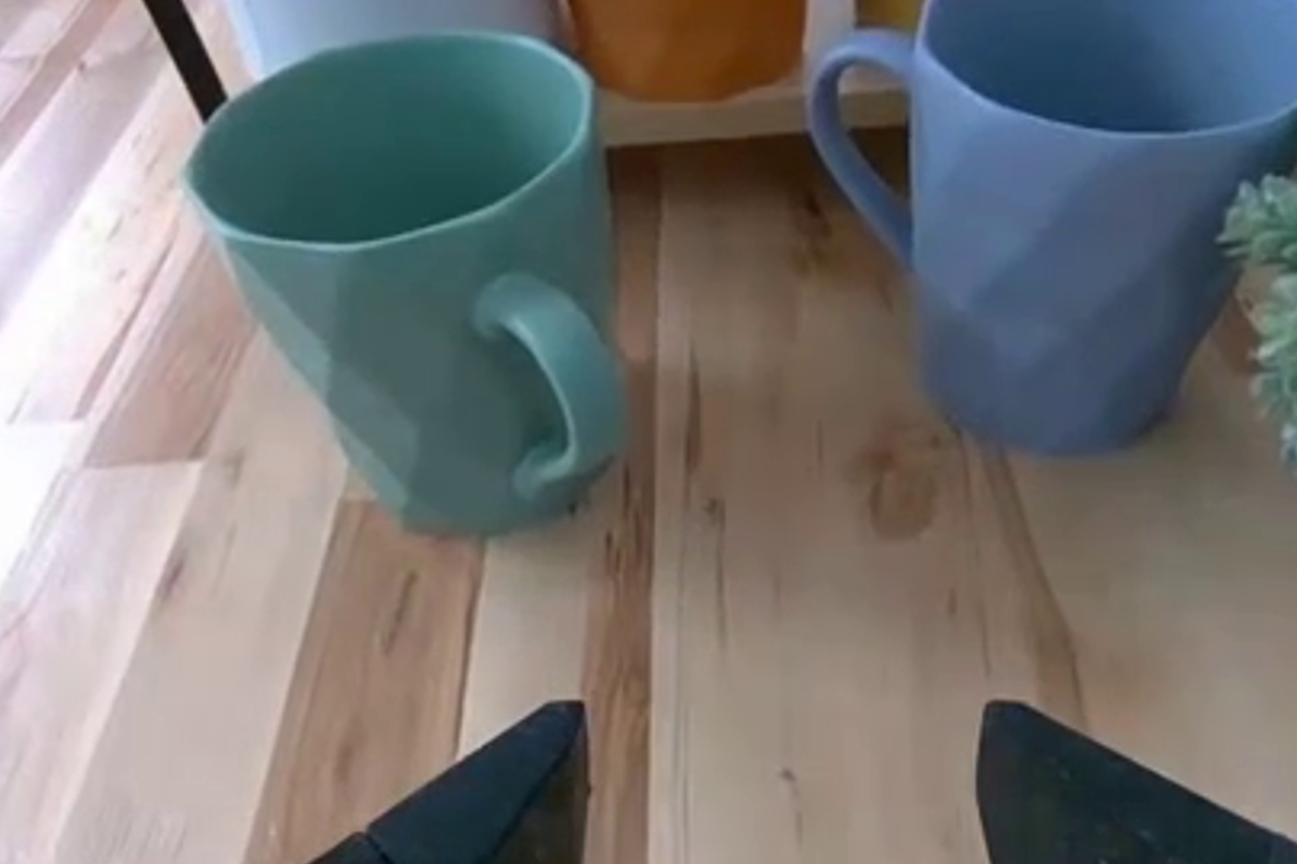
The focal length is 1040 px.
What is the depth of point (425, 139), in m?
0.261
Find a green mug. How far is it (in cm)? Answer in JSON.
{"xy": [393, 274], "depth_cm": 20.3}
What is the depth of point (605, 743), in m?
0.238
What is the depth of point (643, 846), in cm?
22.2
